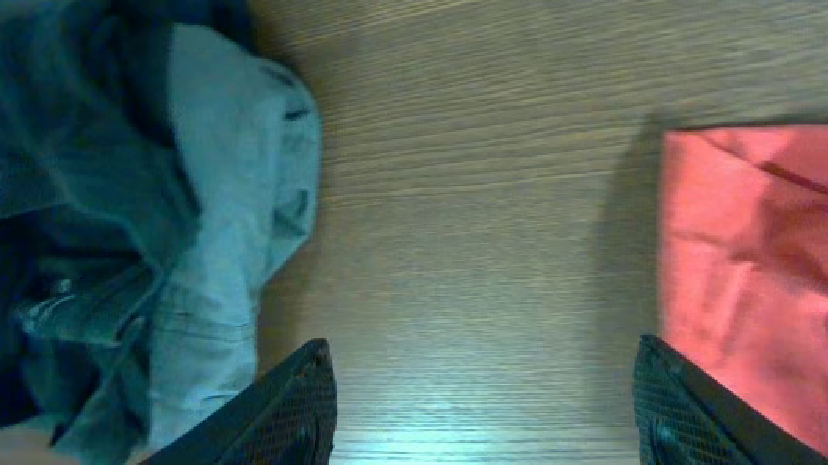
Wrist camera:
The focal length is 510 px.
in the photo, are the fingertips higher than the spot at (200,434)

yes

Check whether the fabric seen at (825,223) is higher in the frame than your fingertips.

yes

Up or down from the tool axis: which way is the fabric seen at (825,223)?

down

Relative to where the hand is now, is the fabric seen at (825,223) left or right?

right

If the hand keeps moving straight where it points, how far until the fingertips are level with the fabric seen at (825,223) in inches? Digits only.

5.1

